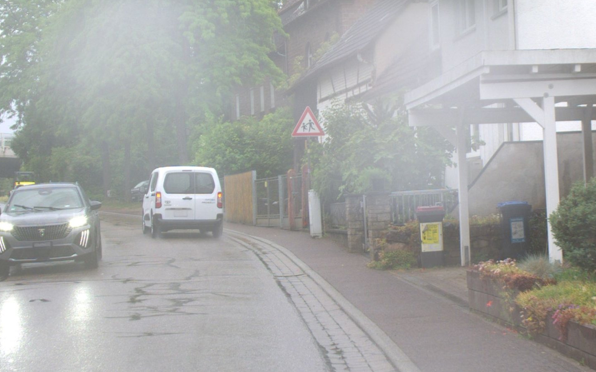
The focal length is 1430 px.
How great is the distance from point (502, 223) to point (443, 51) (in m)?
12.6

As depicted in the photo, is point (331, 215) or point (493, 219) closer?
point (493, 219)

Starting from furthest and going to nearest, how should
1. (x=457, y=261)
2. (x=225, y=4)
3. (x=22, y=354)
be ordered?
(x=225, y=4) > (x=457, y=261) > (x=22, y=354)

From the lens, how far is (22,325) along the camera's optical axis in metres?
15.1

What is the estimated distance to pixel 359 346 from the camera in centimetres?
1294

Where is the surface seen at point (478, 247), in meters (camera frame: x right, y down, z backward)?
(2.68, 0.91, -21.18)

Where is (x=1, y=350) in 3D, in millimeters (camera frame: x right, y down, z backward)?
(-2676, 1482, -12864)

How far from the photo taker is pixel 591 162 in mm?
22544

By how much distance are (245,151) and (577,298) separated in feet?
129

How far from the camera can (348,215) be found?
3027 cm

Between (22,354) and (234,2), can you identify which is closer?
(22,354)

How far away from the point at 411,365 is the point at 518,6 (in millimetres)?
17577

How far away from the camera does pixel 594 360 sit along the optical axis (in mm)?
10350

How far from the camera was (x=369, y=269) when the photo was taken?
22289 millimetres

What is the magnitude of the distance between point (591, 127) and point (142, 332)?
1421cm

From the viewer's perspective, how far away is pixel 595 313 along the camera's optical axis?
11087 mm

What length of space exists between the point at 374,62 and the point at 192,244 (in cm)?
1221

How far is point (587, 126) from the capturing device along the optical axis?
26.0m

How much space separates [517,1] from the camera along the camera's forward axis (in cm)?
2780

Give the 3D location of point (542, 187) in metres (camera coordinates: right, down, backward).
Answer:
(3.87, 0.01, -22.59)

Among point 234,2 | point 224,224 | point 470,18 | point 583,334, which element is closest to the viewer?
point 583,334

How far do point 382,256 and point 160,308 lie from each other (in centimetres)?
714
